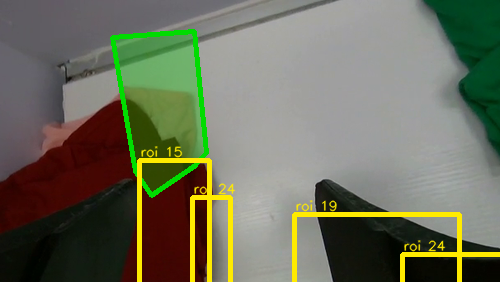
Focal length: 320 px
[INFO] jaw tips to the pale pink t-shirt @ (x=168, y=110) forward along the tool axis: 21.8 cm
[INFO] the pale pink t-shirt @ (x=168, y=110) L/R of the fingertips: left
